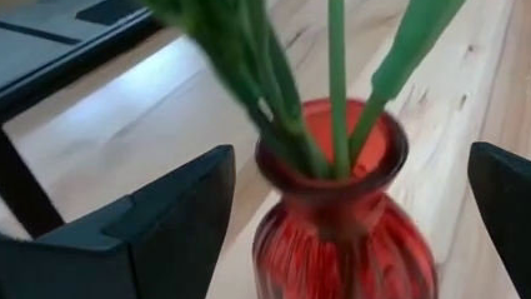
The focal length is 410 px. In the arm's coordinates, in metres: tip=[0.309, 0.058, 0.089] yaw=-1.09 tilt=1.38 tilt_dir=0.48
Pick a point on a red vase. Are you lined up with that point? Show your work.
Red vase: pixel (342, 257)
Going straight down, the gripper lands at: (356, 162)
Gap right in the picture: about -0.004 m
Gap up in the picture: about -0.016 m
Picture right, in the arm's axes = (cos(yaw), sin(yaw)) = (cos(-1.09), sin(-1.09)) = (0.462, -0.887)
Picture up, in the arm's axes = (-sin(yaw), cos(yaw)) = (0.887, 0.462)
Move = gap right * picture right + gap up * picture up = -0.004 * (0.462, -0.887) + (-0.016) * (0.887, 0.462) = (-0.016, -0.004) m
Goal = tip + move = (0.309, 0.058) + (-0.016, -0.004) = (0.293, 0.054) m
Distance to move = sqrt((-0.016)^2 + (-0.004)^2) = 0.016 m
Lined up (within 0.02 m)? 0.016 < 0.02, so yes
